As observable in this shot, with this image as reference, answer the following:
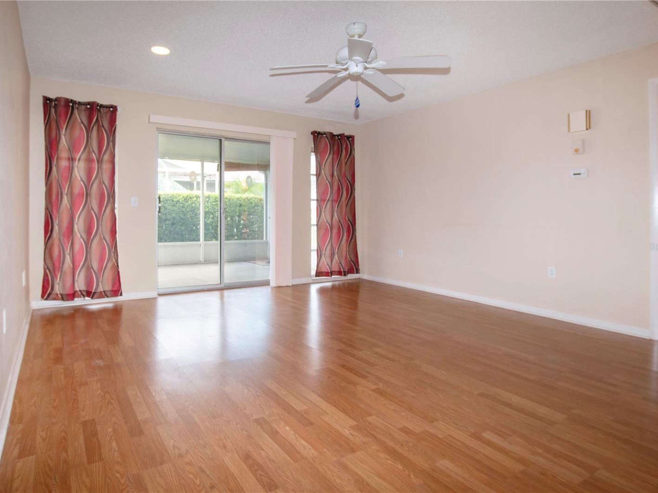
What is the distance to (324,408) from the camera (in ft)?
7.48

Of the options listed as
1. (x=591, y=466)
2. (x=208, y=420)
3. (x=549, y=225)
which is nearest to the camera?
(x=591, y=466)

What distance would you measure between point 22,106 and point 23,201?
83 cm

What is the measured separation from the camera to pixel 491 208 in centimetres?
501

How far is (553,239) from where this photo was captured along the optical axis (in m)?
4.42

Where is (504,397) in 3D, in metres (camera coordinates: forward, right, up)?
(2.46, 1.01, -0.87)

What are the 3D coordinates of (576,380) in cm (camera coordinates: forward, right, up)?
(272, 157, -85)

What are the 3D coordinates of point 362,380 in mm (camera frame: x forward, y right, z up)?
(2683, 214, -849)

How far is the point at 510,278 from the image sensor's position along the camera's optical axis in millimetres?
4846

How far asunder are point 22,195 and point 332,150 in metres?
4.19

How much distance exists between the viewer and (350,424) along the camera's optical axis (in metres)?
2.11

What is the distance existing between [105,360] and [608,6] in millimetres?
4367

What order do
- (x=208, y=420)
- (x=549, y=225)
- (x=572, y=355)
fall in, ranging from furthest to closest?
(x=549, y=225) > (x=572, y=355) > (x=208, y=420)

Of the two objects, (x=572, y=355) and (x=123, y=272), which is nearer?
(x=572, y=355)

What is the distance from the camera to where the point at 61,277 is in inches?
181

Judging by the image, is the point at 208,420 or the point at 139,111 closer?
the point at 208,420

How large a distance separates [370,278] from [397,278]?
61 cm

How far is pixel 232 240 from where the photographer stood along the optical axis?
602 cm

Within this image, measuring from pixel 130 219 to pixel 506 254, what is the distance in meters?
4.46

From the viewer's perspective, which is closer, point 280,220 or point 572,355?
point 572,355

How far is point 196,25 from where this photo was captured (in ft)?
10.9

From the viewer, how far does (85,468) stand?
1.69 metres

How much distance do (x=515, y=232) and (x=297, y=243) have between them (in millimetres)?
3063
